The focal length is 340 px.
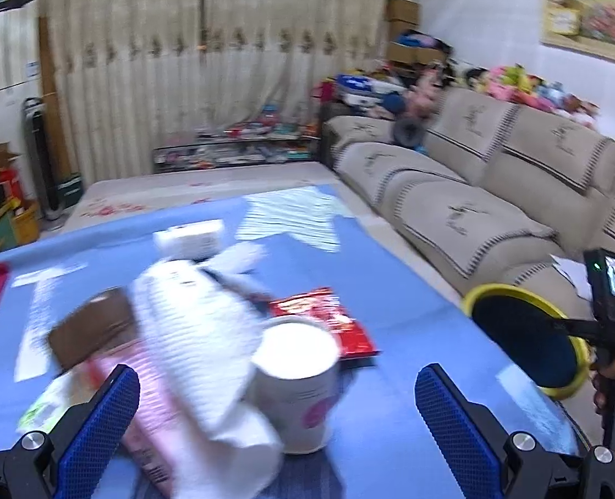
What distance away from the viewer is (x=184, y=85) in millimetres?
2442

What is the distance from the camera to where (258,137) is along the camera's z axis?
2.516 metres

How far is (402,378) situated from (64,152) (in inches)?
113.46

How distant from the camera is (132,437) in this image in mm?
168

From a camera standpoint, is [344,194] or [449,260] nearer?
[449,260]

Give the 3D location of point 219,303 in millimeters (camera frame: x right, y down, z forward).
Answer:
(-47, 28, 173)

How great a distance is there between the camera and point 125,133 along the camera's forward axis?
238.9cm

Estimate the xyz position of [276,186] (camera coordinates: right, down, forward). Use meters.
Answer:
(-0.193, -0.406, 2.126)

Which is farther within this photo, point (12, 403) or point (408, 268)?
point (408, 268)

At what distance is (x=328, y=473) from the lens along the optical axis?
0.665 feet

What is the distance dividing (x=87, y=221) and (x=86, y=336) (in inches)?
73.52

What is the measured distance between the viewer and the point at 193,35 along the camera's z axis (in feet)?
7.317

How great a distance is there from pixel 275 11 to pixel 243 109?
3.029 ft

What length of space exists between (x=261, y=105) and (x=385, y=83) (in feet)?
3.485

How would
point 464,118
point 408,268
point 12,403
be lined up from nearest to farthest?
point 12,403 < point 408,268 < point 464,118

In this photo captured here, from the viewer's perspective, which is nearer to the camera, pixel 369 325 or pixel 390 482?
pixel 390 482

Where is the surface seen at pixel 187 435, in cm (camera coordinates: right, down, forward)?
(-6.6, 10.4, 16.0)

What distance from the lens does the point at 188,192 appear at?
2.012 metres

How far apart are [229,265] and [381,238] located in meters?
1.303

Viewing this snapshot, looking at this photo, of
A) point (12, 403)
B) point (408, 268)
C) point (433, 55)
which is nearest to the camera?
point (12, 403)

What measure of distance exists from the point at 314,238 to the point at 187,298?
320mm

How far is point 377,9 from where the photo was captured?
2425 millimetres

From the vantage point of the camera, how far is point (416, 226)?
1.448 meters
